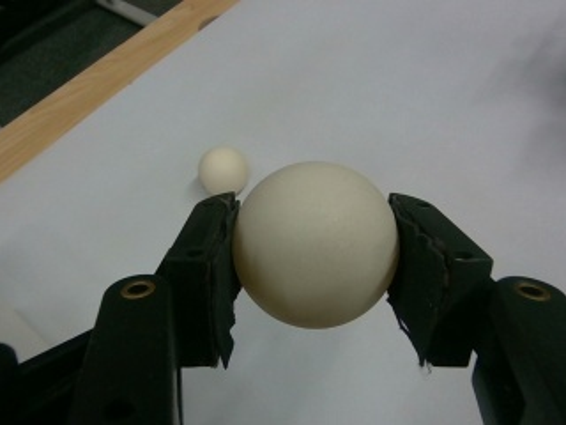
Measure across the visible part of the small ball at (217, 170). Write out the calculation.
Actual span ≈ 3.8 cm
Edge pixels: (198, 170), (248, 170)
Apparent span = 248 - 198 = 50 px
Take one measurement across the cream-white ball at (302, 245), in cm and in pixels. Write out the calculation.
Actual span ≈ 3.9 cm
Edge pixels: (234, 245), (398, 245)
Apparent span = 398 - 234 = 164 px
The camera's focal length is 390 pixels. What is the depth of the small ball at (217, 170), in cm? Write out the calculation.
Distance from the camera = focal length × actual span / apparent span = 390 × 3.8 / 50 = 29.6 cm
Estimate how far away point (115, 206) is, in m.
0.321
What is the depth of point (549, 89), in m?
0.357
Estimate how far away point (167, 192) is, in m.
0.325
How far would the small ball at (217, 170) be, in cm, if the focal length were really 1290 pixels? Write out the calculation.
Distance from the camera = focal length × actual span / apparent span = 1290 × 3.8 / 50 = 98.0 cm
